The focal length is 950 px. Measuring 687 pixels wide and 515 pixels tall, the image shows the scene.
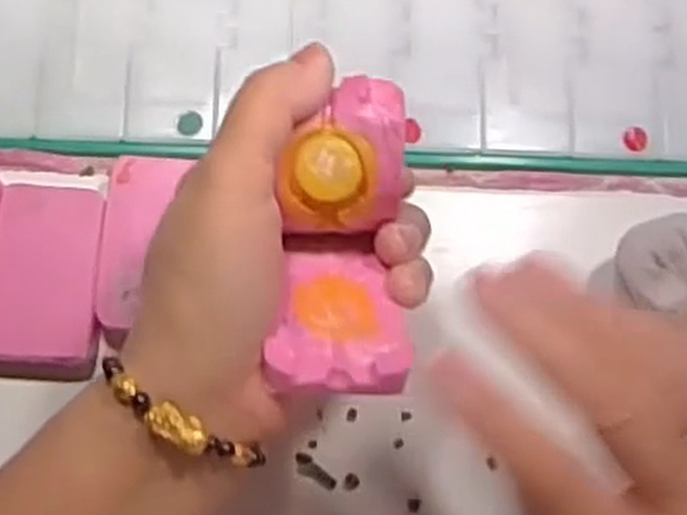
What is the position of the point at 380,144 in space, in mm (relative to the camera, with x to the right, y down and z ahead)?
(11, -35, 292)

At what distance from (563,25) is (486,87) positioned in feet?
0.152

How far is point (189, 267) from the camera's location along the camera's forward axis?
27.3cm

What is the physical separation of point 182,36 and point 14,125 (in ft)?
0.268

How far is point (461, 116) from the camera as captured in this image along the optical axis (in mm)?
409

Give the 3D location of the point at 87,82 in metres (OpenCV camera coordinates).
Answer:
(-0.110, -0.075, 0.400)

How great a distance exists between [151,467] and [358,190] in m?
0.105

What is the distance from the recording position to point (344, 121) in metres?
0.294

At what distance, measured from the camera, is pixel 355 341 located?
0.963 feet

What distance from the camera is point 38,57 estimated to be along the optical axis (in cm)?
40.2

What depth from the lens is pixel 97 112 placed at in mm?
399

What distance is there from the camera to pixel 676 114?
0.418 meters

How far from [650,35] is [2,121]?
283 mm

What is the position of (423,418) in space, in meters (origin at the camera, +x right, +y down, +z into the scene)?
(0.031, 0.064, 0.384)

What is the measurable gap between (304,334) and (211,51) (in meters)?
0.168

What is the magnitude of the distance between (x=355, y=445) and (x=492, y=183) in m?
0.125

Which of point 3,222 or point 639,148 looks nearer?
point 3,222

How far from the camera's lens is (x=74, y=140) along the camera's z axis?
1.307ft

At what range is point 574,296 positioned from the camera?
0.283 meters
